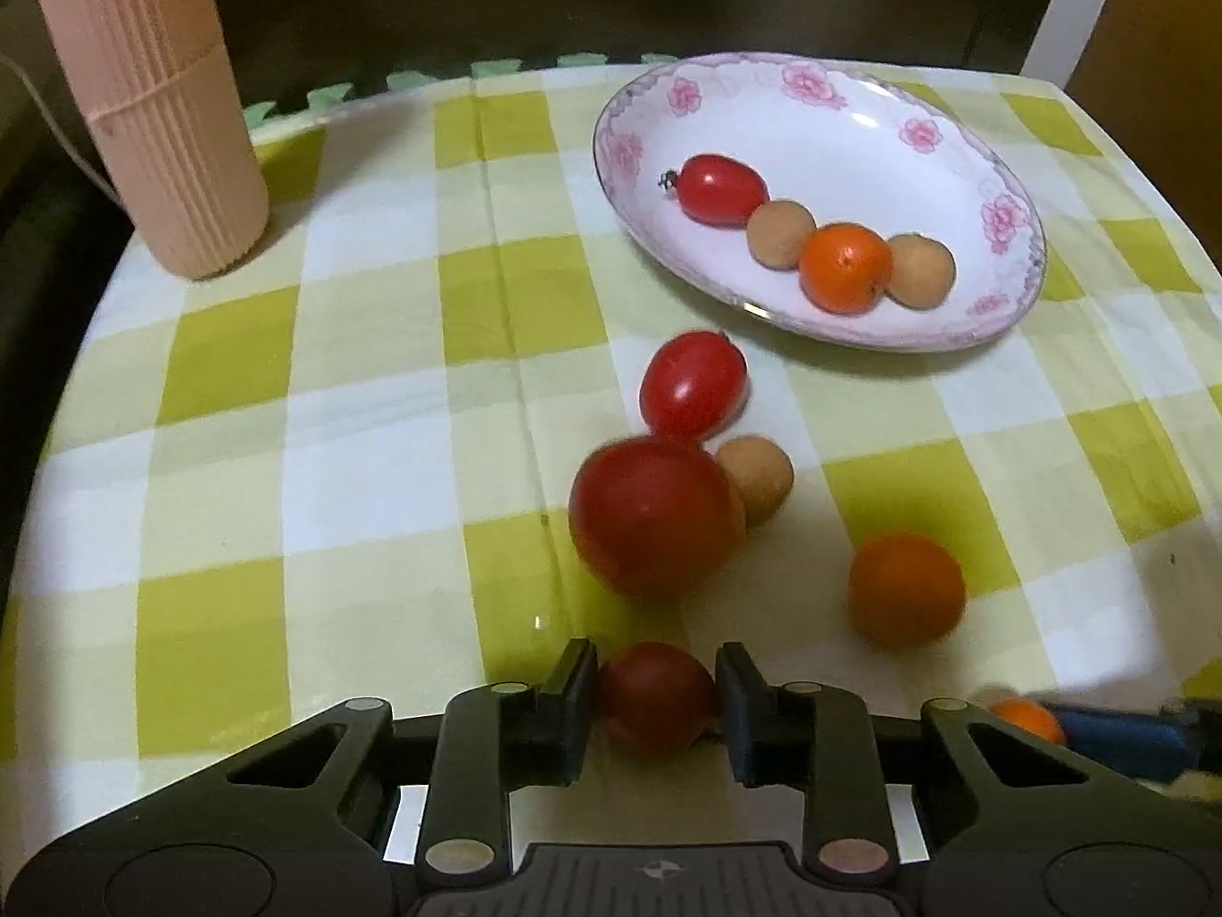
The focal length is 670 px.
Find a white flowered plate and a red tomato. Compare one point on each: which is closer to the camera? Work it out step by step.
White flowered plate: pixel (838, 141), depth ≈ 27.0 cm
Red tomato: pixel (694, 383), depth ≈ 18.7 cm
Comparison: 18.7 < 27.0
Closer to the camera: red tomato
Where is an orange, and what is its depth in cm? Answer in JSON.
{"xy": [908, 585], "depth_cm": 16.4}
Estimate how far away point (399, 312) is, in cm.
21.6
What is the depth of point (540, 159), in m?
0.26
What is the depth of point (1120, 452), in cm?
22.2
